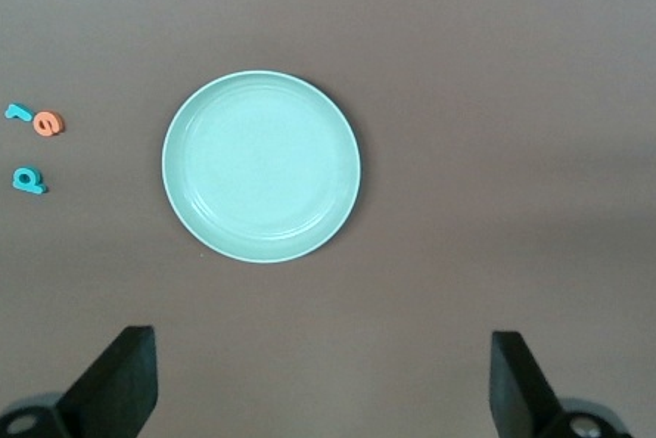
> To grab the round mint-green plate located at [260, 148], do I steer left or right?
left
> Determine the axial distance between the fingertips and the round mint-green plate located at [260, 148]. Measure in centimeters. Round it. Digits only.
43
